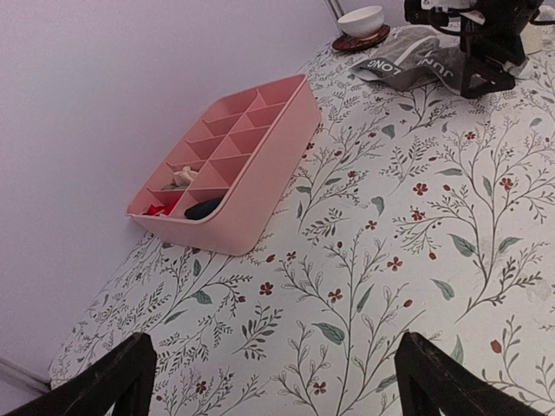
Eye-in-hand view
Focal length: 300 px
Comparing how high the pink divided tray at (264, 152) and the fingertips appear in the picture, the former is higher.
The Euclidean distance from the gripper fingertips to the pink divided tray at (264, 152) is 28.9 cm.
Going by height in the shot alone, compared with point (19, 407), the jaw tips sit higher.
